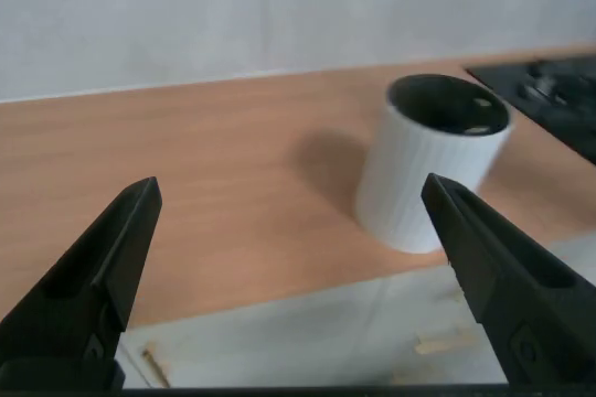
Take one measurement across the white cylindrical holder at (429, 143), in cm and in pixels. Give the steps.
True size: about 22.8 cm
Endpoints: (376, 236), (465, 81)
Apparent size = sqrt((465 - 376)^2 + (236 - 81)^2) = 179 px
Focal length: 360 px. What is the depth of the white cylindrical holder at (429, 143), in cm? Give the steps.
Distance = focal length * true size / apparent size = 360 * 22.8 / 179 = 45.9 cm
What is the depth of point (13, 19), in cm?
69.2
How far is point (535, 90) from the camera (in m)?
0.821
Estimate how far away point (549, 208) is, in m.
0.573
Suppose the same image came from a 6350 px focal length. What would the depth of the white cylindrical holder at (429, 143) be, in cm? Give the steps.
Distance = focal length * true size / apparent size = 6350 * 22.8 / 179 = 808.8 cm
